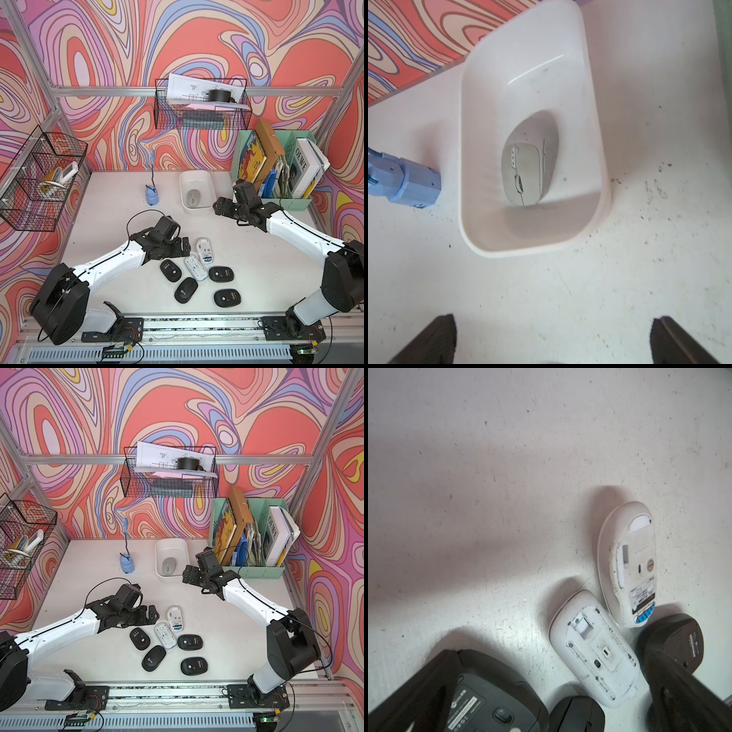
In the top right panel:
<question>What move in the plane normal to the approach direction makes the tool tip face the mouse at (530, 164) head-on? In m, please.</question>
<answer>left: 0.033, up: 0.009</answer>
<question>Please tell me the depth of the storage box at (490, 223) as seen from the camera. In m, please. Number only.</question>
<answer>0.274</answer>
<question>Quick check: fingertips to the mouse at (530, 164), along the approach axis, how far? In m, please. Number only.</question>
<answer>0.181</answer>
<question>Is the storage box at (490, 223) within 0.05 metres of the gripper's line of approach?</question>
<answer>No</answer>
